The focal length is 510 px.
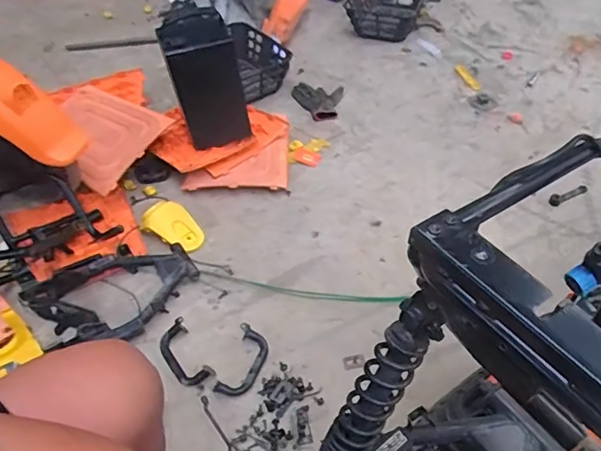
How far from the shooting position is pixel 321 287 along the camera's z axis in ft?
3.696

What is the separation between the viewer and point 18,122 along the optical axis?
3.682ft

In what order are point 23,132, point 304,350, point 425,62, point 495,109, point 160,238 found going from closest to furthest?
point 304,350, point 23,132, point 160,238, point 495,109, point 425,62

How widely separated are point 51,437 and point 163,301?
0.778 metres

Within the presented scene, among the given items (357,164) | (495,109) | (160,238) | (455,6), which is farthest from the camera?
(455,6)

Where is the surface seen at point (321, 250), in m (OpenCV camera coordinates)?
(0.055, 0.062, 1.250)

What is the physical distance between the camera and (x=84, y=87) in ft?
5.029

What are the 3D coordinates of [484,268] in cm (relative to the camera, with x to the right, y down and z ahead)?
(12.2, 2.9, 32.7)

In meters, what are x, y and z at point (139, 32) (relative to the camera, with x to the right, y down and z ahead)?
(-0.572, -0.692, 2.024)

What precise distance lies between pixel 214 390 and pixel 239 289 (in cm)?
24.9

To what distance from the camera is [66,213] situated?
1.341 metres

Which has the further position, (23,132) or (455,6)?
(455,6)

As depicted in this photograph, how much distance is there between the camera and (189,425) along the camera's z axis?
939 mm

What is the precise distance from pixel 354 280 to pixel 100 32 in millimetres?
1540

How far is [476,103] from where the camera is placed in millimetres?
1590

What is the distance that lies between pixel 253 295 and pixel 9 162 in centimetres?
60.0

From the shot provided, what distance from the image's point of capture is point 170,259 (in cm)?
118.3

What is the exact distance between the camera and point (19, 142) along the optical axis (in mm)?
1151

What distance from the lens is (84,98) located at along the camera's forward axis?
146.5 cm

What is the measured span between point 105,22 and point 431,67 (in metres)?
1.217

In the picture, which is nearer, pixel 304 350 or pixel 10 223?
pixel 304 350

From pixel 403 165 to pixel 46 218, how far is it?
2.908 ft

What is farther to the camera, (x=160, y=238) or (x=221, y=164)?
(x=221, y=164)
